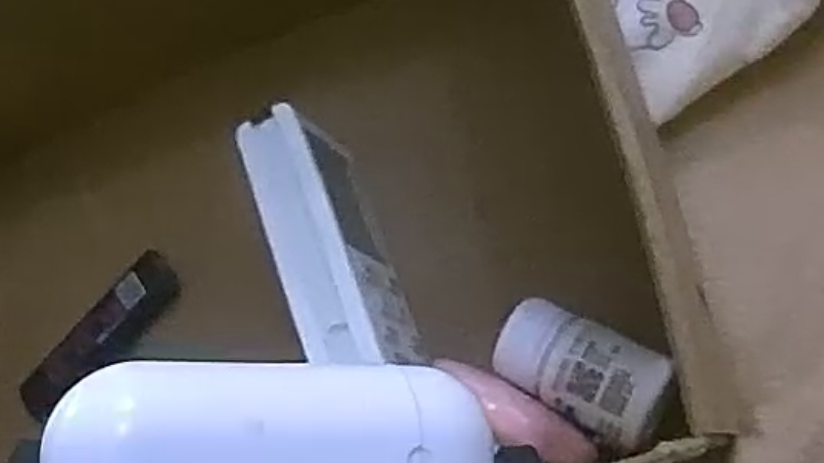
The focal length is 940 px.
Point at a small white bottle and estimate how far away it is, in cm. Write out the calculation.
Location: (579, 371)
Edges: (563, 418), (608, 327)
Apparent size = sqrt((608 - 563)^2 + (418 - 327)^2) = 102 px
Physical size ≈ 2.7 cm
Distance from the camera = focal length * physical size / apparent size = 940 * 2.7 / 102 = 24.9 cm
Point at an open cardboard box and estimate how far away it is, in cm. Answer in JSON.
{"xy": [596, 28], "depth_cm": 18.0}
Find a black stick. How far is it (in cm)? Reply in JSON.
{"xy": [105, 330], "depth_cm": 33.8}
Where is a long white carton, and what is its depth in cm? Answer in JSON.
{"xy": [326, 239], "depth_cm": 26.3}
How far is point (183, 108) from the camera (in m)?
0.358
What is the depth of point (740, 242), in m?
0.245
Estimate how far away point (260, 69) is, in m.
0.344
